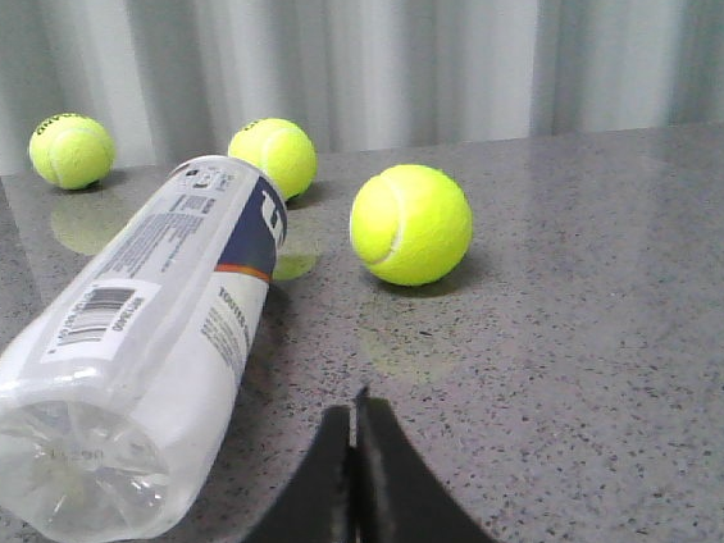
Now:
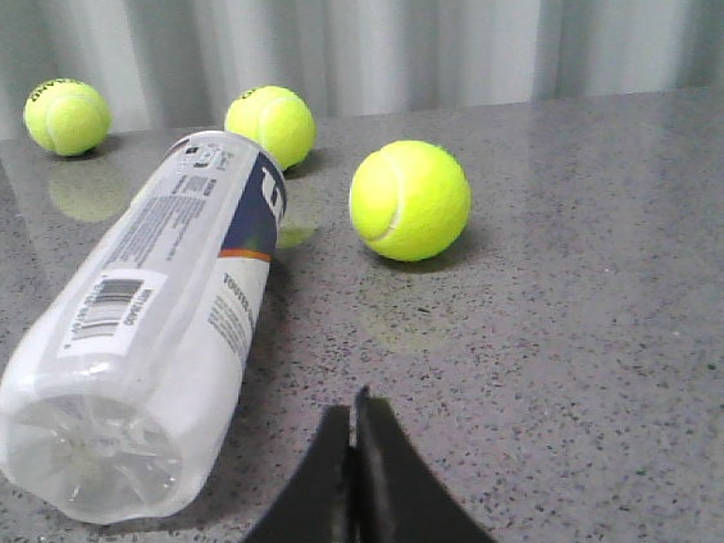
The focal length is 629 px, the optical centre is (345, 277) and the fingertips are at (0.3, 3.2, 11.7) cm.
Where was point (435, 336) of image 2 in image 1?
[437, 358]
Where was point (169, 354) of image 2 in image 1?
[159, 361]
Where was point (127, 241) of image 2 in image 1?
[121, 253]
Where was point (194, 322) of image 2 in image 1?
[186, 331]
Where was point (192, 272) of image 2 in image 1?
[186, 283]
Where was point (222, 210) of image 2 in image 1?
[220, 227]
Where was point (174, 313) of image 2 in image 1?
[166, 321]
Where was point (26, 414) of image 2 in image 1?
[5, 422]
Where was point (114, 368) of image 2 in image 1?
[100, 373]
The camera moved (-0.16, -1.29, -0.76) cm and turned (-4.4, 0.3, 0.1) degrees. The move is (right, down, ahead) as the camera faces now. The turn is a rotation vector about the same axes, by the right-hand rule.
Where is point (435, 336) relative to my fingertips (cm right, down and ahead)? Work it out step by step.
Match in image 1: (437, 358)
Lens distortion: small
Corrected for the turn = (437, 358) rotated by (4.4, -0.3, -0.1) degrees = (433, 309)
Shift in y = 309 - 336 = -27 px
Pixels from centre = 309 - 277 = 32 px
Depth = (focal length × move down - pixels from centre × move ahead) / shift = (629 × (-1.29) - 32 × (-0.76)) / (-27) = (-811.41 - (-24.32)) / (-27) = -787.09 / (-27) = 29.2 cm
Right of the camera = (x - centre x) × depth / focal length = (435 - 345) × 29.2 / 629 = 4.2 cm
Down from the camera = (y - centre y) × depth / focal length = (336 - 277) × 29.2 / 629 = 2.7 cm
Offset = (right, down, depth) - fingertips = (4.2, 2.7, 29.2) - (0.3, 3.2, 11.7) = (3.9, -0.5, 17.5) cm
Is that point where the fingertips would close? no
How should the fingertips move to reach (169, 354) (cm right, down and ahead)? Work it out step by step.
Match in image 1: (159, 361)
Lens distortion: small
Corrected for the turn = (159, 361) rotated by (4.4, -0.3, -0.1) degrees = (157, 313)
Shift in y = 313 - 354 = -41 px
Pixels from centre = 313 - 277 = 36 px
Depth = (focal length × move down - pixels from centre × move ahead) / shift = (629 × (-1.29) - 36 × (-0.76)) / (-41) = (-811.41 - (-27.36)) / (-41) = -784.05 / (-41) = 19.1 cm
Right of the camera = (x - centre x) × depth / focal length = (169 - 345) × 19.1 / 629 = -5.3 cm
Down from the camera = (y - centre y) × depth / focal length = (354 - 277) × 19.1 / 629 = 2.3 cm
Offset = (right, down, depth) - fingertips = (-5.3, 2.3, 19.1) - (0.3, 3.2, 11.7) = (-5.6, -0.9, 7.4) cm
Is that point where the fingertips would close? no
